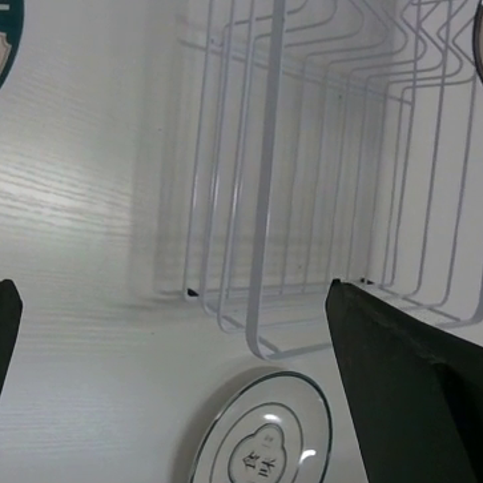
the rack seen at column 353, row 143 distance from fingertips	428 mm
